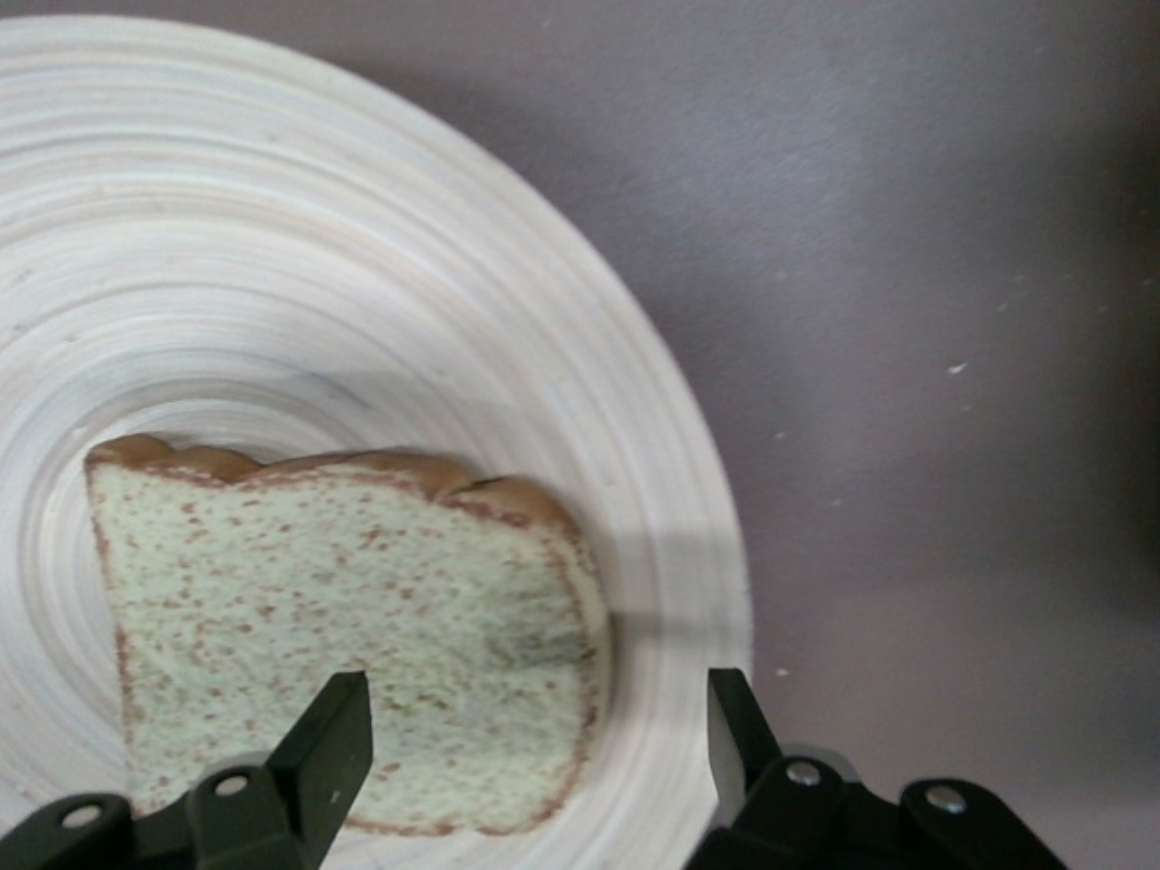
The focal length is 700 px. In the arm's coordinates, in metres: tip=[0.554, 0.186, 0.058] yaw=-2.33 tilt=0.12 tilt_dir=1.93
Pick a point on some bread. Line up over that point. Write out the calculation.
Bread: pixel (260, 580)
Where the gripper would land: (546, 647)
Gap right in the image ~ -0.076 m
Gap up in the image ~ 0.018 m
Image right, in the arm's axes = (cos(yaw), sin(yaw)) = (cos(-2.33), sin(-2.33)) = (-0.688, -0.725)
Image up, in the arm's axes = (-sin(yaw), cos(yaw)) = (0.725, -0.688)
Move = gap right * image right + gap up * image up = -0.076 * (-0.688, -0.725) + 0.018 * (0.725, -0.688) = (0.065, 0.043) m
Target = tip + move = (0.554, 0.186) + (0.065, 0.043) = (0.619, 0.229) m
Distance to move = sqrt(0.065**2 + 0.043**2) = 0.078 m
Lined up before moving (within 0.02 m)? 0.078 >= 0.02, so no
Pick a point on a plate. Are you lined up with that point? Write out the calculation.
Plate: pixel (260, 258)
Where the gripper would land: (546, 647)
Gap right in the image ~ -0.070 m
Gap up in the image ~ 0.100 m
Image right, in the arm's axes = (cos(yaw), sin(yaw)) = (cos(-2.33), sin(-2.33)) = (-0.688, -0.725)
Image up, in the arm's axes = (-sin(yaw), cos(yaw)) = (0.725, -0.688)
Move = gap right * image right + gap up * image up = -0.070 * (-0.688, -0.725) + 0.100 * (0.725, -0.688) = (0.121, -0.018) m
Target = tip + move = (0.554, 0.186) + (0.121, -0.018) = (0.675, 0.168) m
Distance to move = sqrt(0.121**2 + (-0.018)**2) = 0.122 m
Lined up (within 0.02 m)? 0.122 >= 0.02, so no
